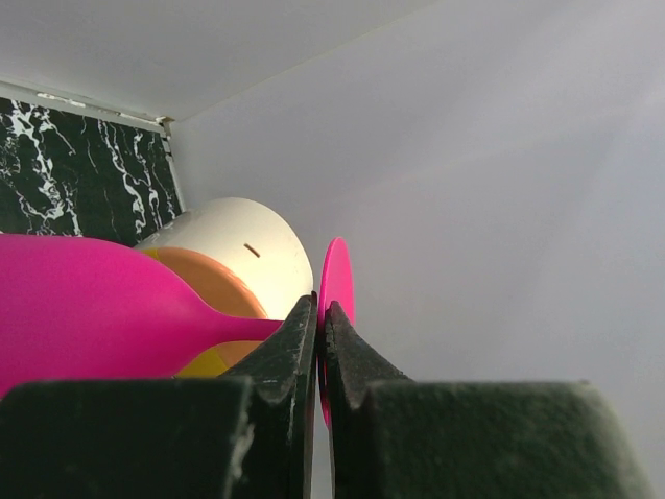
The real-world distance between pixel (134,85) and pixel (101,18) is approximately 6.6 in.
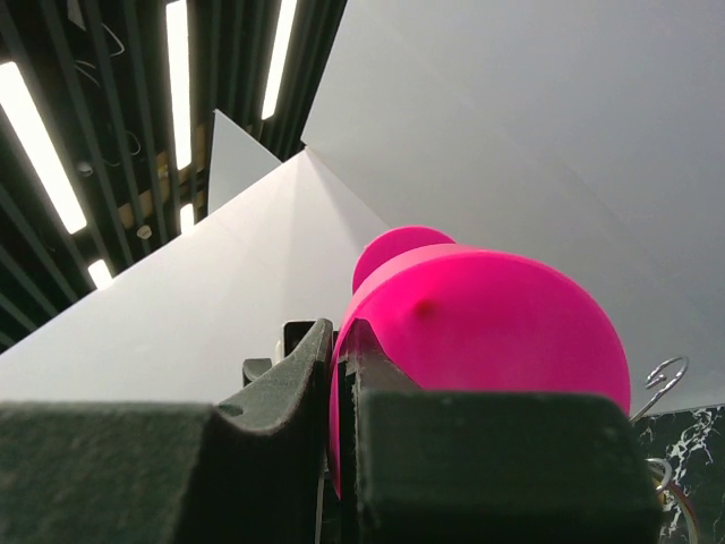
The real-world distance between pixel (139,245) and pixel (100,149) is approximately 40.7 in.
